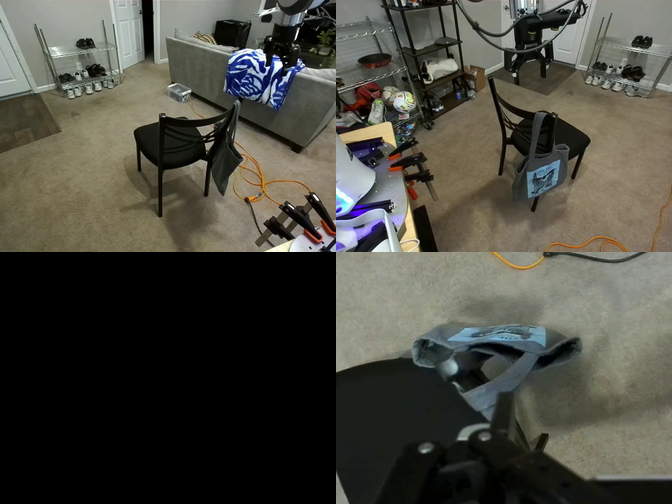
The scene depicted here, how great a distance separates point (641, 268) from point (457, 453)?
1.261 m

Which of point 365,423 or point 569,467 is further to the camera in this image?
point 569,467

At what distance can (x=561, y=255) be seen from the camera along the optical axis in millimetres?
1235

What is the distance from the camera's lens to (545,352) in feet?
2.056

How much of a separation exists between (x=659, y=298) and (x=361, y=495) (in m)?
1.153

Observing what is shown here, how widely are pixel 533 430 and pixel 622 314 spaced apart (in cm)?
59.6

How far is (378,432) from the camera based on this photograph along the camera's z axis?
84.9 centimetres

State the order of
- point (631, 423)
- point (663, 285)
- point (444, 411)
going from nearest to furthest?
1. point (444, 411)
2. point (663, 285)
3. point (631, 423)

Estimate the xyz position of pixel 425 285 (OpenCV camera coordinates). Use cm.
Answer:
(-30.7, -36.7, 136.2)

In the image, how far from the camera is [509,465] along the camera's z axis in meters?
0.095

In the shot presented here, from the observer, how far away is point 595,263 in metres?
1.214

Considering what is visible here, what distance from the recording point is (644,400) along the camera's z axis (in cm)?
127.7

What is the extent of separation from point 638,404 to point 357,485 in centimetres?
99.9

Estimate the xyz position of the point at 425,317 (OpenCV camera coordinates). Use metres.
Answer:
(-0.309, -0.244, 1.387)

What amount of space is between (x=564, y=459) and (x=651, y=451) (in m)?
0.360

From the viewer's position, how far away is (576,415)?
134.9cm

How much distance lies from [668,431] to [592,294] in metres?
0.628

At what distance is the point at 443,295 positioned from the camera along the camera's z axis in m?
1.356

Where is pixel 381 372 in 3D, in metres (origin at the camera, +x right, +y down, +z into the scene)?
(-0.291, -0.015, 0.844)

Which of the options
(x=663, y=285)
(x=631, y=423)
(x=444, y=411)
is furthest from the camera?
(x=631, y=423)

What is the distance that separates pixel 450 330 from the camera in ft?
2.384

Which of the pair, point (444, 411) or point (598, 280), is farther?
point (598, 280)

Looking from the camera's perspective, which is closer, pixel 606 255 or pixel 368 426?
pixel 368 426
